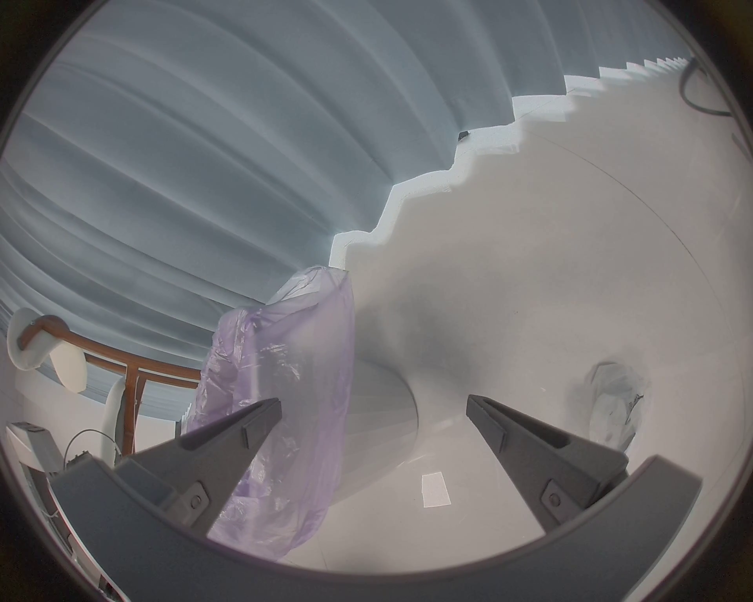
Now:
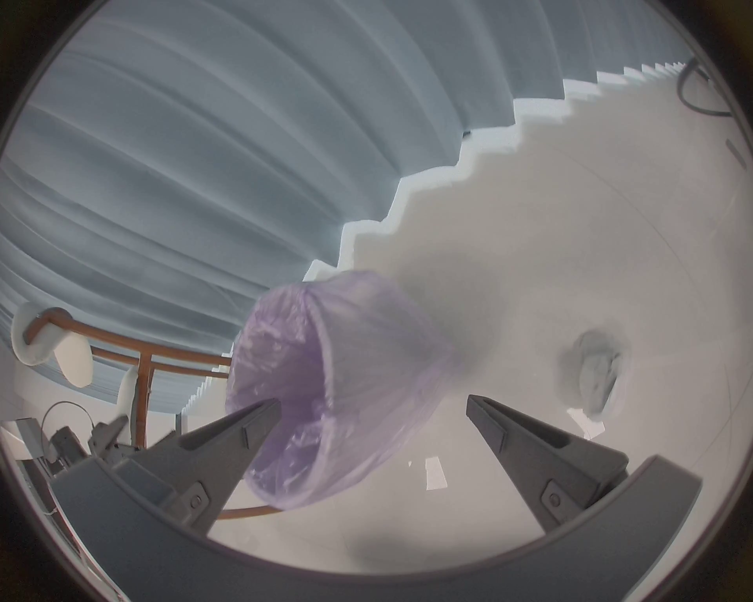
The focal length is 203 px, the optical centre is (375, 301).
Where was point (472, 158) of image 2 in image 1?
[469, 160]
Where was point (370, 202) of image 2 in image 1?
[359, 211]
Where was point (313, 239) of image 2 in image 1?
[301, 251]
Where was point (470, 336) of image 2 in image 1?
[465, 362]
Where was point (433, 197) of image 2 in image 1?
[428, 204]
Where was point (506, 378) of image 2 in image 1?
hidden
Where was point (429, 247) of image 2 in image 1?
[422, 259]
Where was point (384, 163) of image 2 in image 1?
[375, 169]
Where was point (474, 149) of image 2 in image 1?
[471, 150]
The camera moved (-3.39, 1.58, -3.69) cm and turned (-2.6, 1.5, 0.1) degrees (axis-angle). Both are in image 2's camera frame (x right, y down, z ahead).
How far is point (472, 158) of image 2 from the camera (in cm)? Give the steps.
Match in image 1: (469, 160)
Lens distortion: too large to triangulate
Estimated depth ≈ 38.0 cm
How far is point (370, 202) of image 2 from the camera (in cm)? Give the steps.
Match in image 1: (359, 211)
Lens distortion: small
Corrected for the turn = (359, 211) rotated by (2.6, -1.5, -0.1) degrees = (353, 200)
Disparity in x = 353 − 370 = -17 px
Pixels from centre = 353 − 375 = -22 px
Depth = (focal length × move right − pixels from centre × move ahead) ÷ disparity = (203 × (-3.39) − (-22) × (-3.69)) ÷ (-17) = (-688.17 − 81.18) ÷ (-17) = -769.35 ÷ (-17) = 45.3 cm
